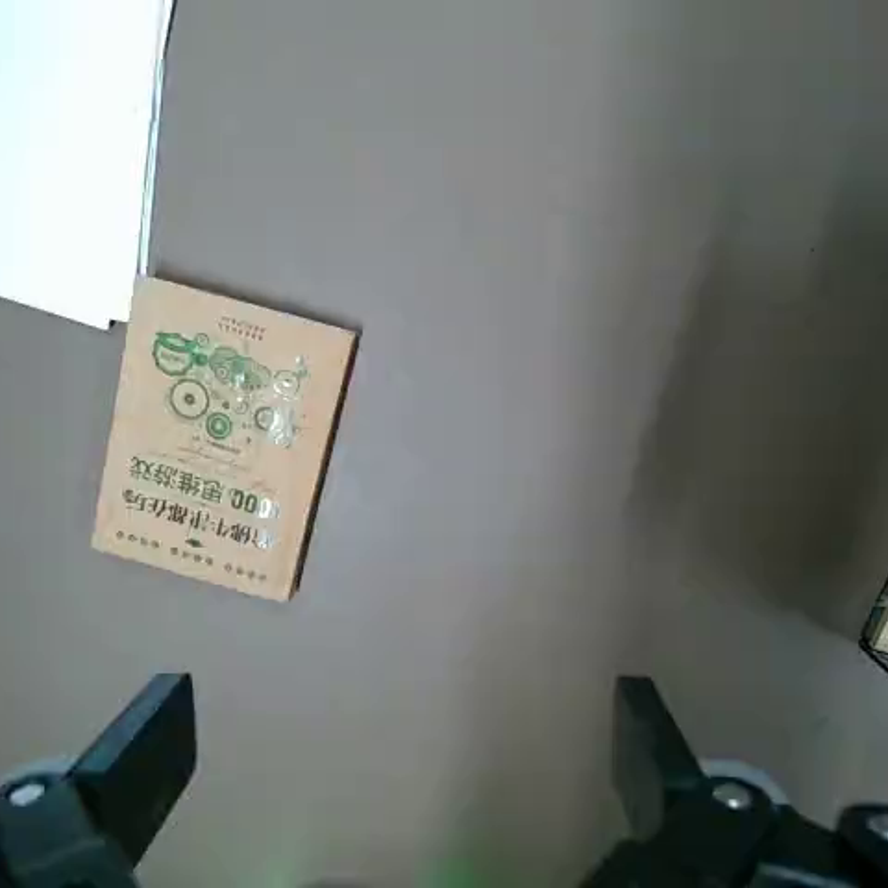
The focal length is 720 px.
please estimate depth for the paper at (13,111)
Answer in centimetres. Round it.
53 centimeters

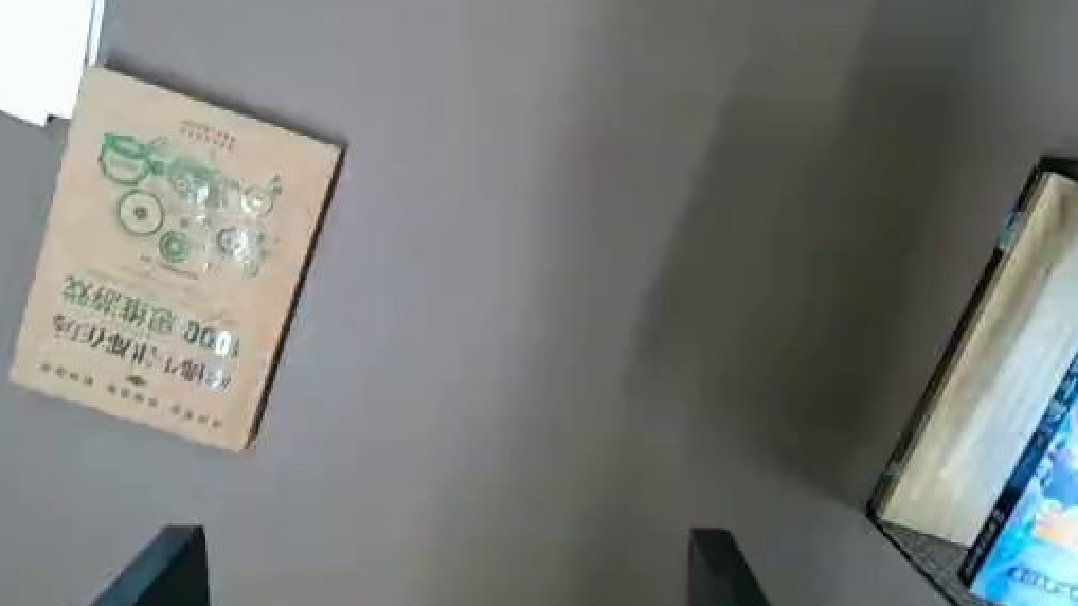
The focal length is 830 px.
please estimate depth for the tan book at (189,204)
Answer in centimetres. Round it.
55 centimeters

